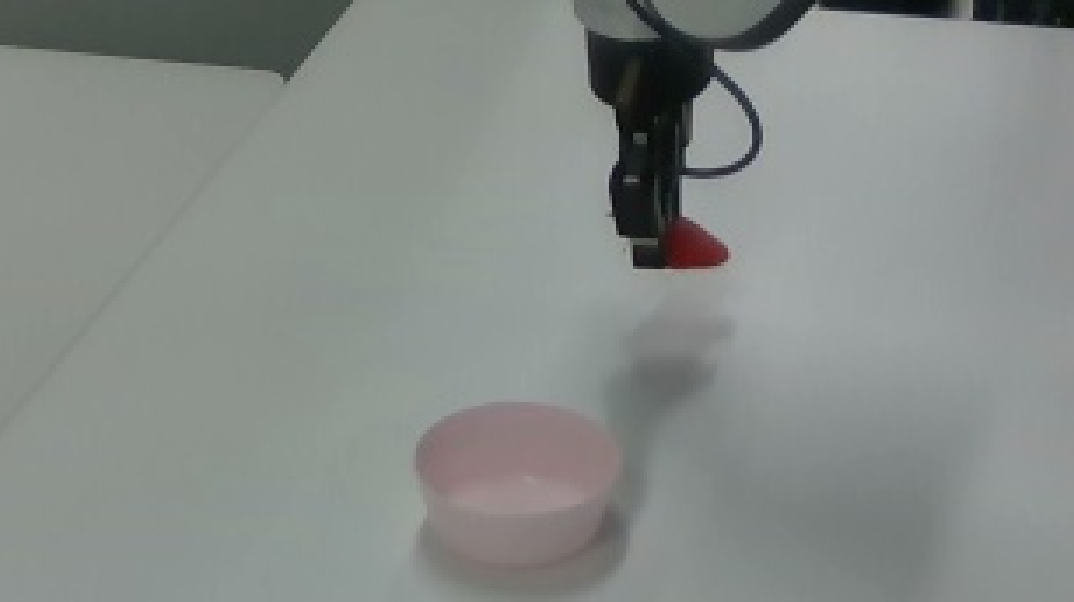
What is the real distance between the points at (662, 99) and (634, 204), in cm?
6.5
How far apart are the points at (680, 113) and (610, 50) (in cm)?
8.9
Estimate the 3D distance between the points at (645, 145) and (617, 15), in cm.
9.2
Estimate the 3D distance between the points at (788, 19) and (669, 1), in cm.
6.0
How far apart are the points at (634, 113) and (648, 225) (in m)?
0.072
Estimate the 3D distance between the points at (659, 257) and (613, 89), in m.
0.132
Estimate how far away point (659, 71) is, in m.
1.247
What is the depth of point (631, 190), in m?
1.279
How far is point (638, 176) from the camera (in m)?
1.272
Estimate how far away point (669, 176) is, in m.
1.310
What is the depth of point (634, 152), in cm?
128.2
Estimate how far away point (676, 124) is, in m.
1.295
